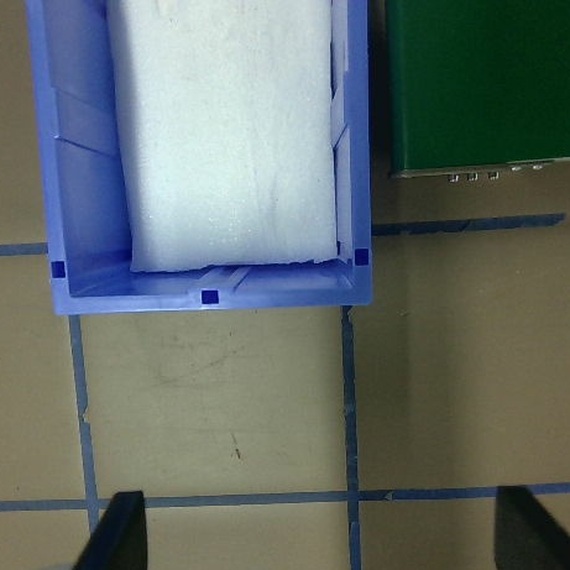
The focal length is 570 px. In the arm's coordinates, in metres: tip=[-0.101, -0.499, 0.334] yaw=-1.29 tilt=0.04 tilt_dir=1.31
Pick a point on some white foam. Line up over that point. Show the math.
White foam: at (223, 80)
Where the gripper would land: (301, 328)
Gap right in the picture ≈ -0.057 m
Gap up in the picture ≈ 0.199 m
Picture right, in the arm's axes = (cos(yaw), sin(yaw)) = (cos(-1.29), sin(-1.29)) = (0.277, -0.961)
Picture up, in the arm's axes = (-sin(yaw), cos(yaw)) = (0.961, 0.277)
Move = gap right · picture right + gap up · picture up = -0.057 · (0.277, -0.961) + 0.199 · (0.961, 0.277) = (0.175, 0.110) m
Goal = tip + move = (-0.101, -0.499) + (0.175, 0.110) = (0.074, -0.389) m
Length of the move = √(0.175² + 0.110²) = 0.207 m
Lined up to begin with (within 0.02 m)? 0.207 ≥ 0.02, so no
